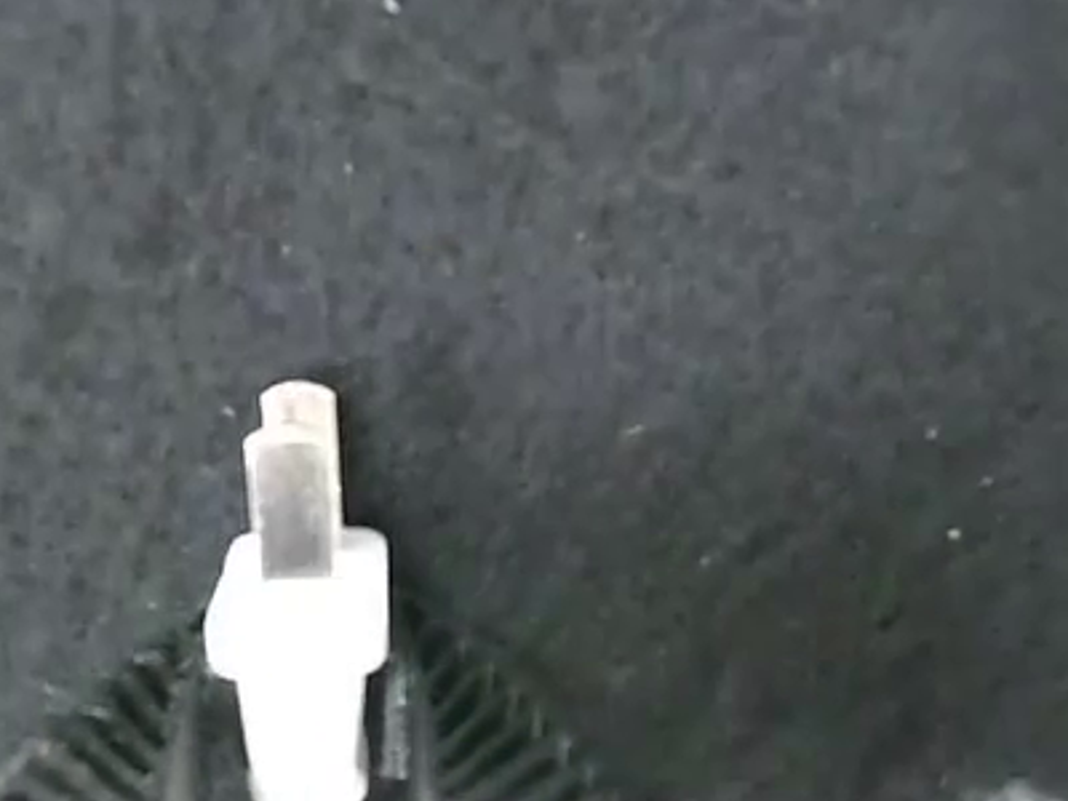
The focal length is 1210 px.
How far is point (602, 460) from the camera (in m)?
0.111
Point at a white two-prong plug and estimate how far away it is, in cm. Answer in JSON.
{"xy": [295, 626], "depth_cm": 10.1}
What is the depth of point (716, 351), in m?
0.107
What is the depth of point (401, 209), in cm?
10.4
